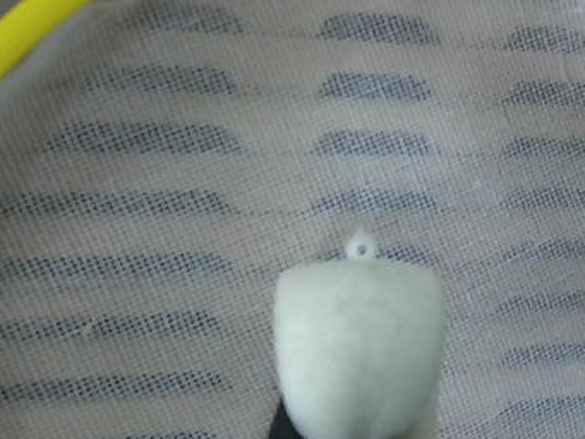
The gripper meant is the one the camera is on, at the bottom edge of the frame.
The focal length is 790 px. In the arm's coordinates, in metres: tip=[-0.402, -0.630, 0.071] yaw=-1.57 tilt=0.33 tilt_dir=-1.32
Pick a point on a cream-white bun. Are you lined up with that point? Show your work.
Cream-white bun: pixel (357, 360)
Where the gripper would land: (373, 335)
Error right in the picture ≈ -0.025 m
Error up in the picture ≈ 0.019 m (as if seen from straight overhead; perspective puts the point's pixel below the landing spot)
Picture right, in the arm's axes = (cos(yaw), sin(yaw)) = (cos(-1.57), sin(-1.57)) = (0.001, -1.000)
Picture up, in the arm's axes = (-sin(yaw), cos(yaw)) = (1.000, 0.001)
Move = error right × picture right + error up × picture up = -0.025 × (0.001, -1.000) + 0.019 × (1.000, 0.001) = (0.019, 0.025) m
New position = tip + move = (-0.402, -0.630) + (0.019, 0.025) = (-0.383, -0.605) m
Length of the move = √(0.019² + 0.025²) = 0.031 m
Lined up (within 0.02 m)? 0.031 ≥ 0.02, so no
